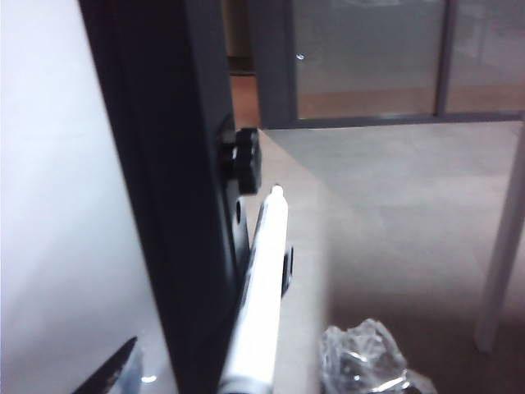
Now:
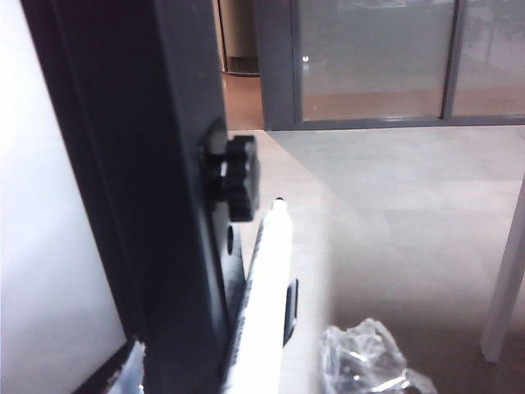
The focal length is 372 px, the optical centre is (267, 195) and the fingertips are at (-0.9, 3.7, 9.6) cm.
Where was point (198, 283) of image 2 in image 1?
[215, 242]
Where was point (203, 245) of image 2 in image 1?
[220, 212]
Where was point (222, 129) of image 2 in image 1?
[233, 122]
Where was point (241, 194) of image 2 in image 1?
[248, 172]
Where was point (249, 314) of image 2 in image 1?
[254, 273]
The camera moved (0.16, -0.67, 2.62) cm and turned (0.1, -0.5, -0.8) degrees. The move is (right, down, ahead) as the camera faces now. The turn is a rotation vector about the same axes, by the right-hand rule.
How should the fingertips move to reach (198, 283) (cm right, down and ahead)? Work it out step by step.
Same point in image 1: (215, 242)
Lens distortion: small
Corrected for the turn = (215, 242) rotated by (-0.1, 0.5, 0.8) degrees = (218, 242)
Disparity in y = 242 - 283 = -41 px
Pixels from centre = 242 - 195 = 47 px
Depth = (focal length · move down - pixels from centre · move ahead) / disparity = (372 · (-0.67) - 47 · 2.62) / (-41) = (-249.24 - 123.14) / (-41) = -372.38 / (-41) = 9.1 cm
Right of the camera = (x - centre x) · depth / focal length = (198 - 267) · 9.1 / 372 = -1.7 cm
Down from the camera = (y - centre y) · depth / focal length = (283 - 195) · 9.1 / 372 = 2.2 cm
From the fingertips = (right, down, depth) - fingertips = (-1.7, 2.2, 9.1) - (-0.9, 3.7, 9.6) = (-0.8, -1.5, -0.5) cm
Is that point where the fingertips would close? maybe
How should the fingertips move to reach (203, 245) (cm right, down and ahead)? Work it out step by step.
Same point in image 1: (220, 212)
Lens distortion: small
Corrected for the turn = (220, 212) rotated by (-0.1, 0.5, 0.8) degrees = (223, 212)
Disparity in y = 212 - 245 = -33 px
Pixels from centre = 212 - 195 = 17 px
Depth = (focal length · move down - pixels from centre · move ahead) / disparity = (372 · (-0.67) - 17 · 2.62) / (-33) = (-249.24 - 44.54) / (-33) = -293.78 / (-33) = 8.9 cm
Right of the camera = (x - centre x) · depth / focal length = (203 - 267) · 8.9 / 372 = -1.5 cm
Down from the camera = (y - centre y) · depth / focal length = (245 - 195) · 8.9 / 372 = 1.2 cm
From the fingertips = (right, down, depth) - fingertips = (-1.5, 1.2, 8.9) - (-0.9, 3.7, 9.6) = (-0.6, -2.5, -0.7) cm
Is that point where the fingertips would close? no
